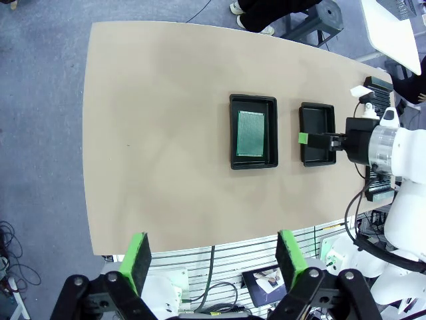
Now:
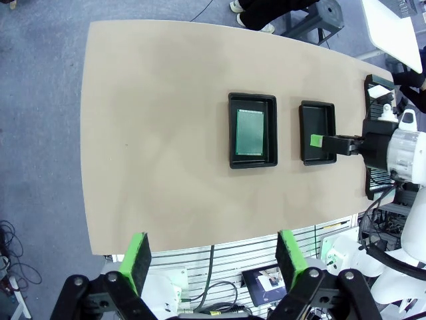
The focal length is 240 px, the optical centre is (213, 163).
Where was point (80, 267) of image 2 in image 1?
[80, 267]
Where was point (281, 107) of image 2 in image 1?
[281, 109]
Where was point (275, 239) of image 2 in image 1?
[275, 240]
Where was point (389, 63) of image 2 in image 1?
[388, 65]
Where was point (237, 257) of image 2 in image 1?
[238, 257]
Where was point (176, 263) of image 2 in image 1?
[177, 263]
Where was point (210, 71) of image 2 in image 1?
[211, 72]
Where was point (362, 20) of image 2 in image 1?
[361, 22]
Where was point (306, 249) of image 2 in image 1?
[306, 250]
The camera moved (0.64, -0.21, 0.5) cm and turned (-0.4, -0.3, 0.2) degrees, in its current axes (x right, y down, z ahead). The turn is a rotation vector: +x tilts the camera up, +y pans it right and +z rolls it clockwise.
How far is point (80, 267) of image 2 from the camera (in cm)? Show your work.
Same point in image 1: (80, 267)
Lens distortion: too large to triangulate
Estimated depth: about 133.0 cm
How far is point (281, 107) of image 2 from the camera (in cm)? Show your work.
Same point in image 1: (281, 109)
Lens distortion: small
Without the rotation = (281, 109) rotated by (0.4, 0.3, -0.2) degrees = (282, 107)
Parallax in x = 282 - 281 = 1 px, too small to triangulate
Estimated depth: about 65.5 cm
